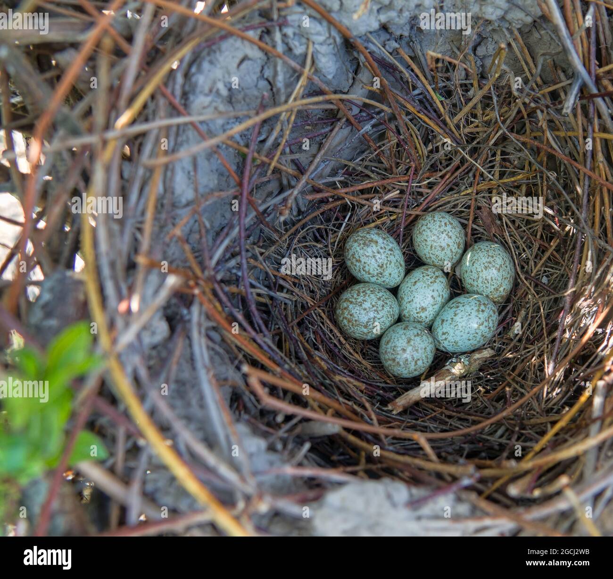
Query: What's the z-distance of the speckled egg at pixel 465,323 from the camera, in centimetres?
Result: Somewhere near 33 cm.
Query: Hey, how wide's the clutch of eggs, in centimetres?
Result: 8 cm, roughly.
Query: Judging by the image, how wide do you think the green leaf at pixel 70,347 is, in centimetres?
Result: Around 1 cm across.
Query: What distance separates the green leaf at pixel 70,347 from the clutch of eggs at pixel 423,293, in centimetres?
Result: Best guess: 17 cm.
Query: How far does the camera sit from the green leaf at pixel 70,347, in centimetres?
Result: 23 cm, roughly.
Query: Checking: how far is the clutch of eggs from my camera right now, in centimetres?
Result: Roughly 34 cm.
